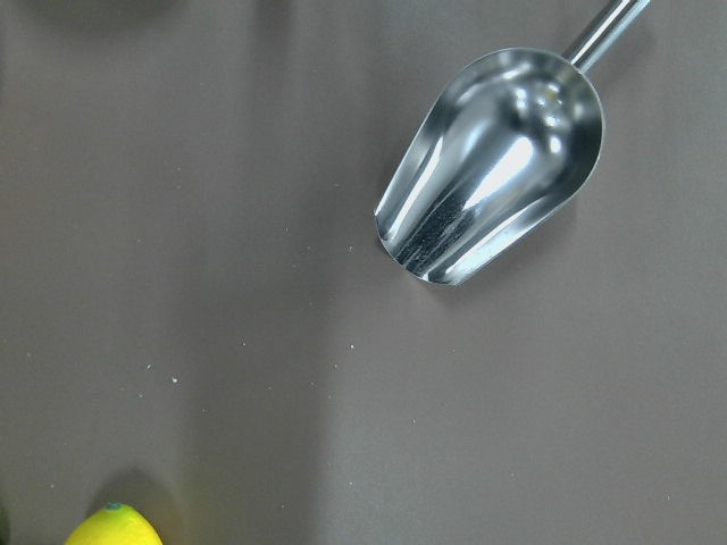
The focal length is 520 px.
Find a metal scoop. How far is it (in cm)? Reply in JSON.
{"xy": [506, 147], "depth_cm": 30.5}
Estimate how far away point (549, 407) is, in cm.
32.8
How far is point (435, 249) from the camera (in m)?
0.316
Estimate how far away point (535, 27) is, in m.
0.338
